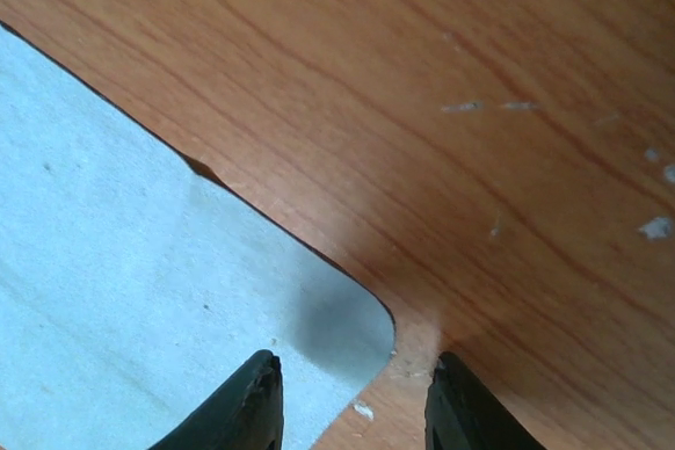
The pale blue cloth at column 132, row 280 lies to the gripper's left.
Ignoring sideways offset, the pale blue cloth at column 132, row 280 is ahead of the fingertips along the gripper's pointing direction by 2.1 centimeters.
